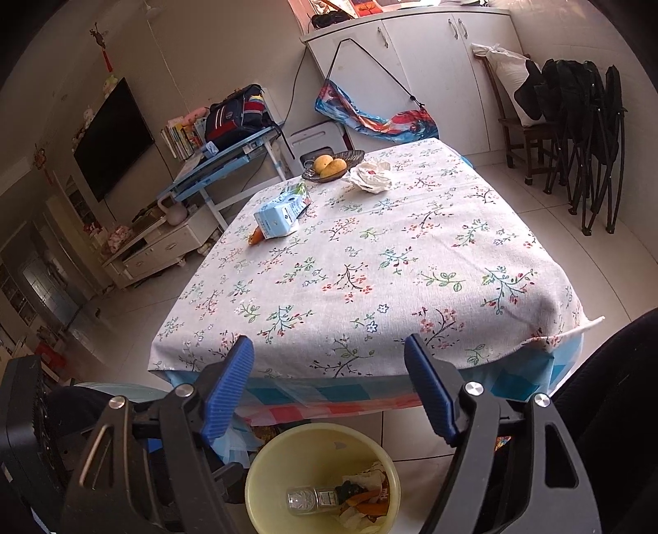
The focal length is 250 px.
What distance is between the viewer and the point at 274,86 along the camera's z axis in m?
1.213

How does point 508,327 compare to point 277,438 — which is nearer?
point 508,327

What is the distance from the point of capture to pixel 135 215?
1.912 meters

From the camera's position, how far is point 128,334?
1.399 meters

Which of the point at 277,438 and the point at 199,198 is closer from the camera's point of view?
the point at 277,438

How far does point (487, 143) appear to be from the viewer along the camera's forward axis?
43.31 inches

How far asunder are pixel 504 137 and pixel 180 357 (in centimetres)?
165.0

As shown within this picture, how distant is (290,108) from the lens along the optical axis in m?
1.311

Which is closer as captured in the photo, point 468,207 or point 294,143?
point 468,207

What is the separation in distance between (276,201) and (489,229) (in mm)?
298

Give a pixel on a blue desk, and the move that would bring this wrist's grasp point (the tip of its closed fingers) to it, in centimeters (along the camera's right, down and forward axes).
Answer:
(222, 164), offset (-55.4, -61.1, 101.1)

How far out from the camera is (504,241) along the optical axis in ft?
0.625

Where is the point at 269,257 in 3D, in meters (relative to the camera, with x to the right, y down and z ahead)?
(-0.084, -0.026, 0.353)

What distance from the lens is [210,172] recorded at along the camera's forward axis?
118.4cm

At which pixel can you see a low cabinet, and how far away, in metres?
(161, 247), 1.652 metres

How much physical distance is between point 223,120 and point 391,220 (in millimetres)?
1162

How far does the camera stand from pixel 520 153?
1004 millimetres

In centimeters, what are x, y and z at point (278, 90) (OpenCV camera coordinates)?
(-31.5, -114.2, 123.1)

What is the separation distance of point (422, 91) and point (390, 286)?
129.5cm
